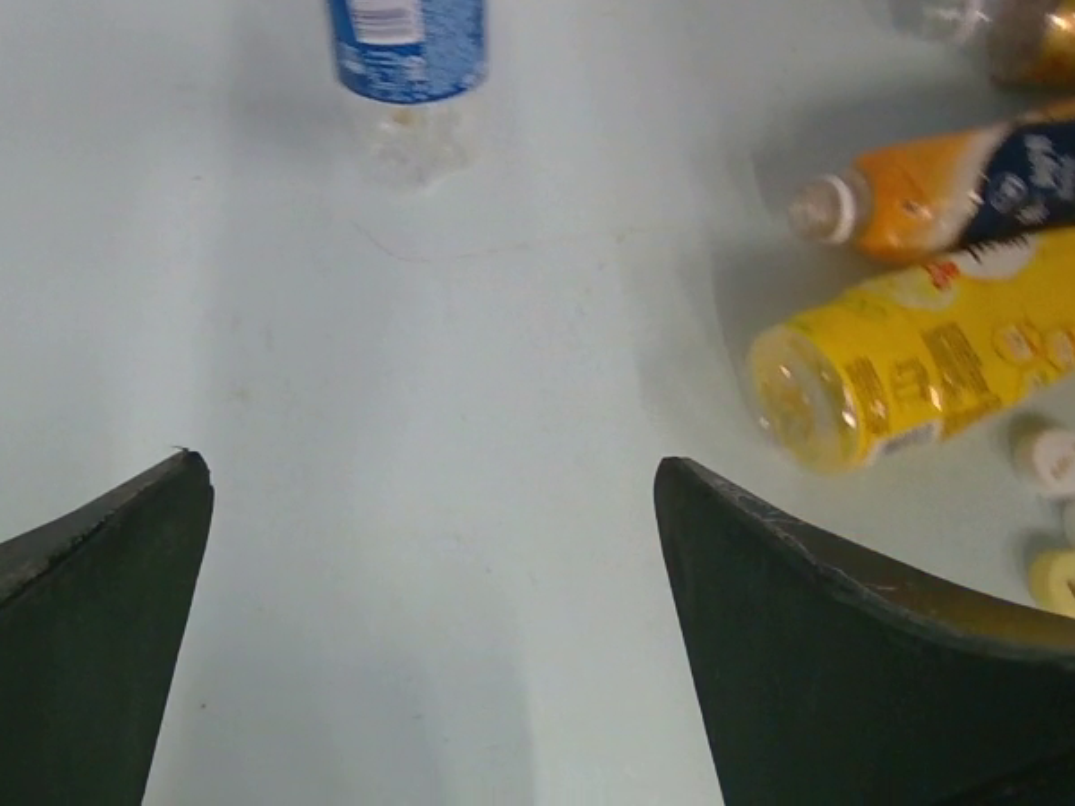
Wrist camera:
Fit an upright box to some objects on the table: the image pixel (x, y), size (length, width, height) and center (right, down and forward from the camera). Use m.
- white bottle cap: [825, 210], [0.028, 0.022, 0.047], [0.130, -0.085, 0.383] m

